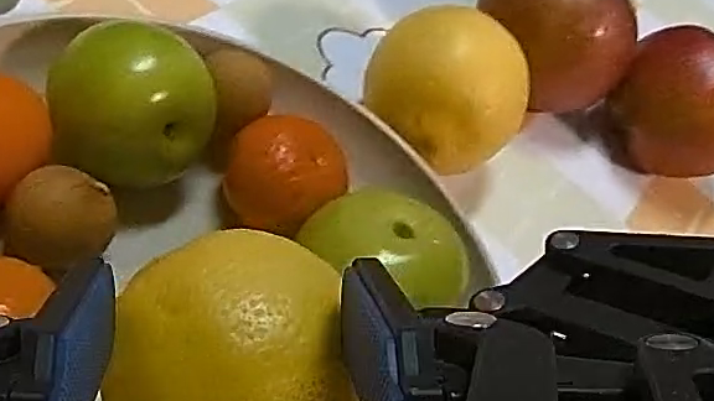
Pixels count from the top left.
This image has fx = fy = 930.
> Swinging the camera left or right: which one points it more away from the green apple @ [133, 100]?
right
> After a horizontal flip (left swapped with right), which half of the image would the green apple be in, right or left?
right
